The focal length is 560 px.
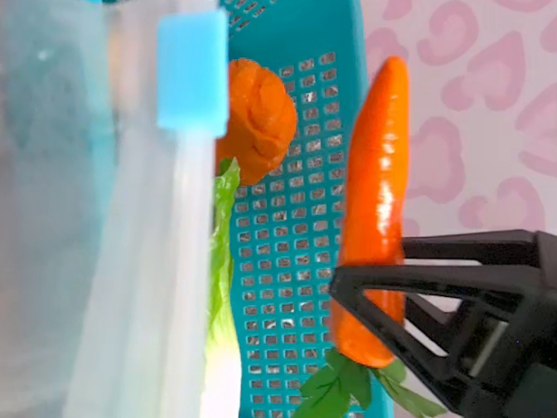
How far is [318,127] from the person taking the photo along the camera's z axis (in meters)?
0.442

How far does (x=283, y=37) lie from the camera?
45.0cm

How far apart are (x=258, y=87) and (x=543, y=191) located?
0.434m

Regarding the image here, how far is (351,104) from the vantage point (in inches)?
17.18

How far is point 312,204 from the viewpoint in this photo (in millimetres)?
439

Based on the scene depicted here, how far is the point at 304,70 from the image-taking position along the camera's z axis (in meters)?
0.448

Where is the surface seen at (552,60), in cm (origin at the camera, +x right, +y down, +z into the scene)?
(24.7, -12.6, 71.0)

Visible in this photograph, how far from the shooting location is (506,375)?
0.916 feet

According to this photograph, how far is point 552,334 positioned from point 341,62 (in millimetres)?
229

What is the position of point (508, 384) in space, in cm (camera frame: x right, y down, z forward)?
(9.3, 7.3, 27.9)

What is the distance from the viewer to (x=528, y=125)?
723 millimetres

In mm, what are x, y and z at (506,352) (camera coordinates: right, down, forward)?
(90, 59, 277)

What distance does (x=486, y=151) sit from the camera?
73.9cm

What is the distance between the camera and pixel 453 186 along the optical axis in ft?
2.474
